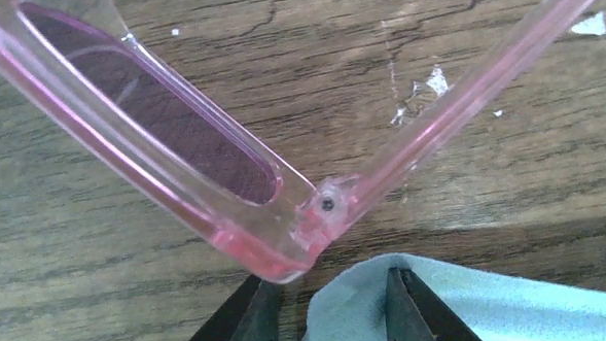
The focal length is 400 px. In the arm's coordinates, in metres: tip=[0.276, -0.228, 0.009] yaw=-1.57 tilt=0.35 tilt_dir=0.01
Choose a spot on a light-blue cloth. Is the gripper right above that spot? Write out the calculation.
Light-blue cloth: pixel (576, 340)
Spot straight below the gripper: (332, 295)
Error right in the image ≈ 0.057 m
Error up in the image ≈ -0.011 m
Image right, in the arm's axes = (cos(yaw), sin(yaw)) = (cos(-1.57), sin(-1.57)) = (0.001, -1.000)
Image up, in the arm's axes = (-sin(yaw), cos(yaw)) = (1.000, 0.001)
Move = error right × image right + error up × image up = 0.057 × (0.001, -1.000) + (-0.011) × (1.000, 0.001) = (-0.011, -0.057) m
Goal = tip + move = (0.276, -0.228) + (-0.011, -0.057) = (0.265, -0.285) m
Distance to move = √((-0.011)² + (-0.057)²) = 0.058 m
Lined up (within 0.02 m)? 0.058 ≥ 0.02, so no
